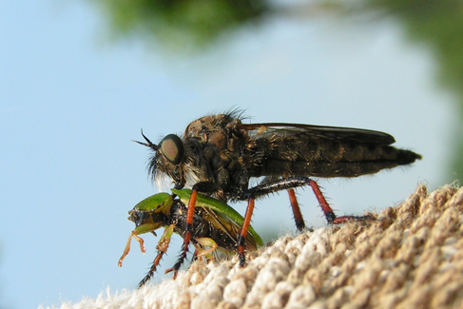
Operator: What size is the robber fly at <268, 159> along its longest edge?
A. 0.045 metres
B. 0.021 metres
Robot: B
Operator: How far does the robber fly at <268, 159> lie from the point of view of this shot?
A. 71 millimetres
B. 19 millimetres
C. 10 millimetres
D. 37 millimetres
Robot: A
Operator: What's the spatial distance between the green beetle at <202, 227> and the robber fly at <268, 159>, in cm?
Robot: 1.3 centimetres
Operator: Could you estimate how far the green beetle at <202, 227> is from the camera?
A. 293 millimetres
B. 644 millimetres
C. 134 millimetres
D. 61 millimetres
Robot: D
